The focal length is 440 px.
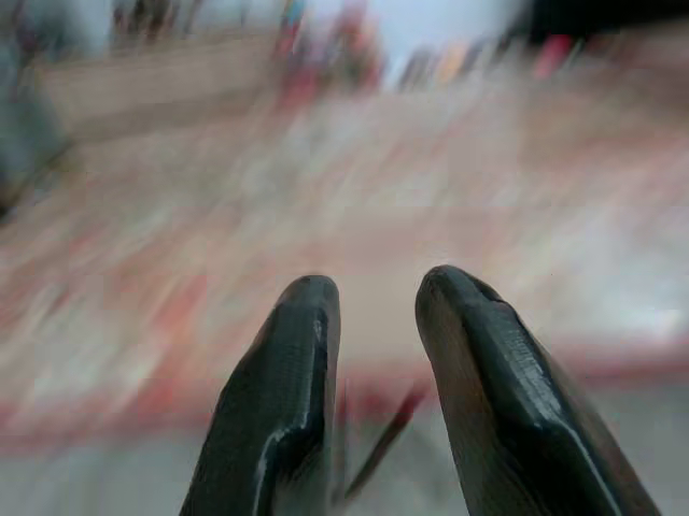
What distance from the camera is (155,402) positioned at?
0.283m

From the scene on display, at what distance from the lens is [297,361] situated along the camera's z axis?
0.065m

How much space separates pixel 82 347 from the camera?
1.145 feet

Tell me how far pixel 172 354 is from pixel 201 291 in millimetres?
79

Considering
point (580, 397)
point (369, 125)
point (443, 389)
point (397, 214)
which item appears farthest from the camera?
point (369, 125)

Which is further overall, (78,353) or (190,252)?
(190,252)

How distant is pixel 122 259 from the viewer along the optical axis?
0.477m

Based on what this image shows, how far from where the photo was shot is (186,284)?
0.406 metres

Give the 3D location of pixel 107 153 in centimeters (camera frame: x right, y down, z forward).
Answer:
(-57.3, -25.5, 104.0)

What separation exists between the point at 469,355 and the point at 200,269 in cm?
39.5

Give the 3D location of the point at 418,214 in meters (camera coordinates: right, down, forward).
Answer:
(0.073, -0.046, 0.450)

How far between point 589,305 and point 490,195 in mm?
195

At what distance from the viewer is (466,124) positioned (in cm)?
78.7

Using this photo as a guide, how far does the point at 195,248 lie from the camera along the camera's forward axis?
470mm

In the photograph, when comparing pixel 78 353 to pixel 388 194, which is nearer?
pixel 78 353

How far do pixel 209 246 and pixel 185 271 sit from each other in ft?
0.163

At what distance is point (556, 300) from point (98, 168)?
928 mm

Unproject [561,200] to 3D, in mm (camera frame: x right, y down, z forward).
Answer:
(204, -56, 416)

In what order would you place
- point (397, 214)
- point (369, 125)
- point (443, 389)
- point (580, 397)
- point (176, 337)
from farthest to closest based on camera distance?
point (369, 125) > point (397, 214) > point (176, 337) > point (443, 389) > point (580, 397)

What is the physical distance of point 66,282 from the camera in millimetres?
454

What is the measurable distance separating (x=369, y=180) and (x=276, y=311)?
19.48 inches

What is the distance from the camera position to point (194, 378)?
11.61 inches

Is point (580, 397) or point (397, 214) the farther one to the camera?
point (397, 214)
